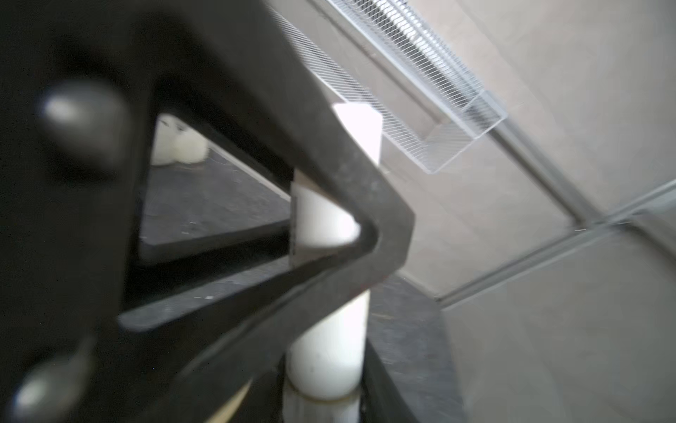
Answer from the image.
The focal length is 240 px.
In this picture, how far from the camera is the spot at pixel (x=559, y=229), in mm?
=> about 582 mm
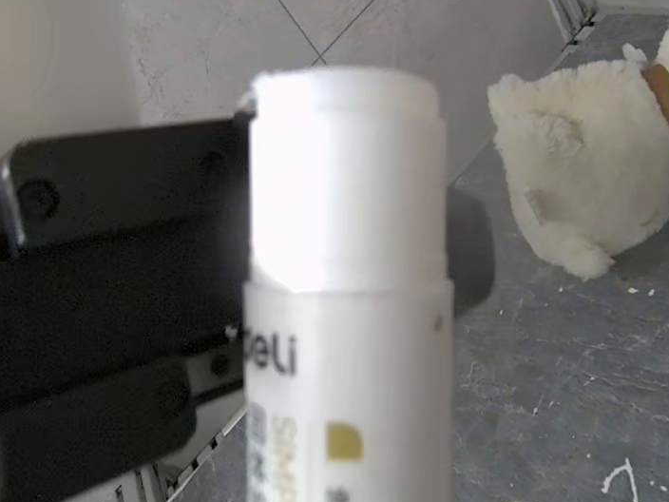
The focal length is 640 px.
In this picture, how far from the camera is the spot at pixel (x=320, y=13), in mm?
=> about 679 mm
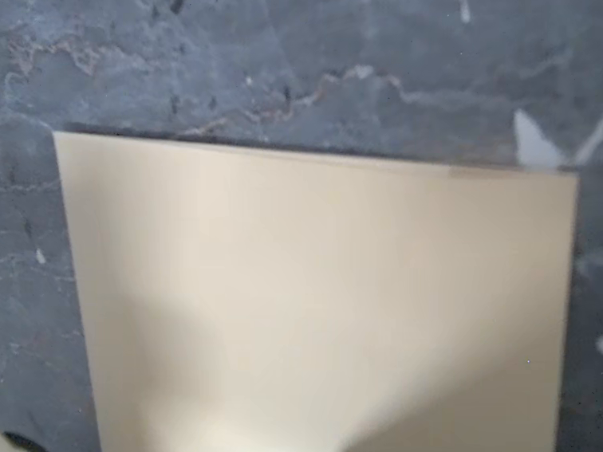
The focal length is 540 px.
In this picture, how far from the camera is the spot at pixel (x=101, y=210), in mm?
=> about 125 mm
